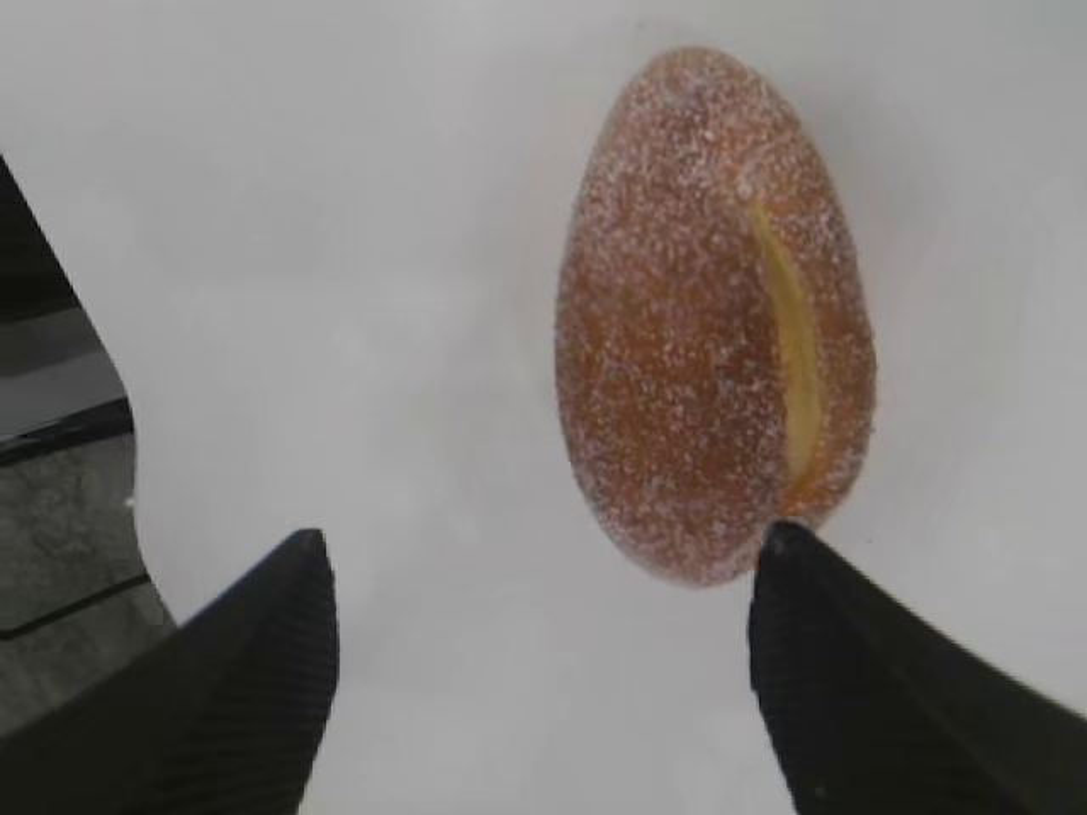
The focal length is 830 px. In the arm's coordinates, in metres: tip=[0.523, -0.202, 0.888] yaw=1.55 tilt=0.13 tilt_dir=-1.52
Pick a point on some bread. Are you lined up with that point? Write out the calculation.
Bread: pixel (714, 314)
Where the gripper would land: (564, 416)
Error right in the image ≈ 0.027 m
Error up in the image ≈ 0.023 m
Image right, in the arm's axes = (cos(yaw), sin(yaw)) = (cos(1.55), sin(1.55)) = (0.021, 1.000)
Image up, in the arm's axes = (-sin(yaw), cos(yaw)) = (-1.000, 0.021)
Move = error right * image right + error up * image up = 0.027 * (0.021, 1.000) + 0.023 * (-1.000, 0.021) = (-0.022, 0.027) m
New position = tip + move = (0.523, -0.202) + (-0.022, 0.027) = (0.501, -0.175) m
Distance to move = sqrt((-0.022)^2 + 0.027^2) = 0.035 m
Lined up (within 0.02 m)? 0.035 >= 0.02, so no
